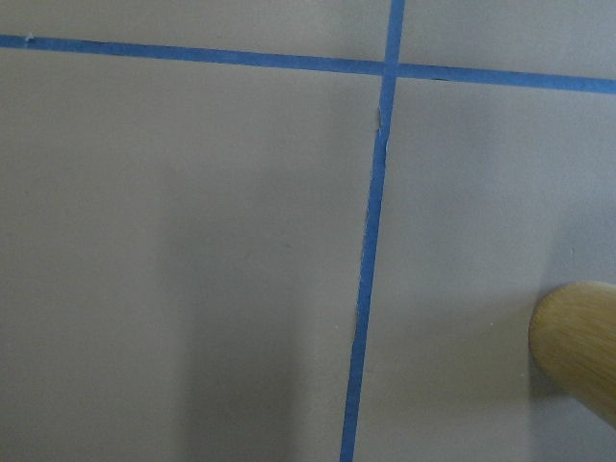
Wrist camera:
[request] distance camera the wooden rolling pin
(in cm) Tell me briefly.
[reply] Approximately 27.3 centimeters.
